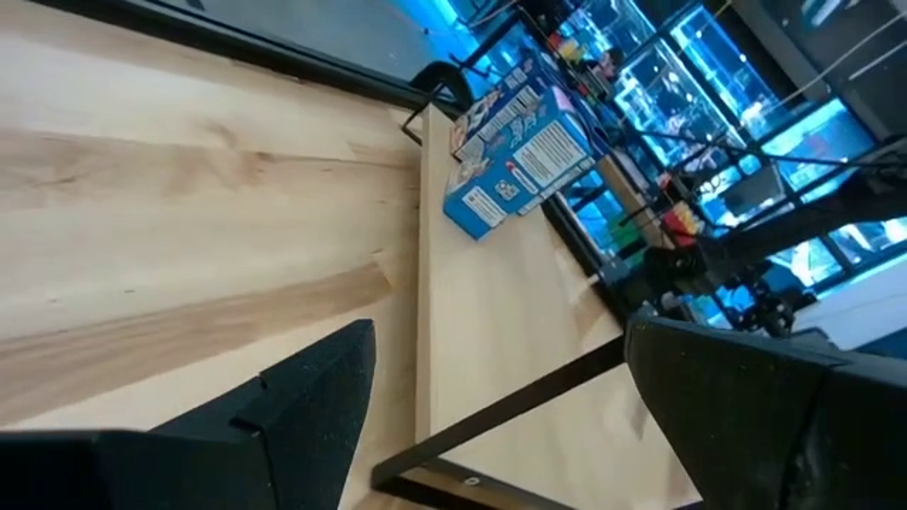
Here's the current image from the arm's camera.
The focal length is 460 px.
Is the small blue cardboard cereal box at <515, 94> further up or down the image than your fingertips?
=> Up.
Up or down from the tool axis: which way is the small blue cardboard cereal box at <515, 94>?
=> Up.
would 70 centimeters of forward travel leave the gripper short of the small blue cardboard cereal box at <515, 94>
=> No.
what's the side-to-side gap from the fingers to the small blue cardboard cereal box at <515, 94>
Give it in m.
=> Right 0.043 meters.
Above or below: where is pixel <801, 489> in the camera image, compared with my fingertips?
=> Below.
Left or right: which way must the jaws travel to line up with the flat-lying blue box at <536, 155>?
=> Right.
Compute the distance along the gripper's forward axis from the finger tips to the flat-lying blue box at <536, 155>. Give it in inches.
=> 10.4 inches.
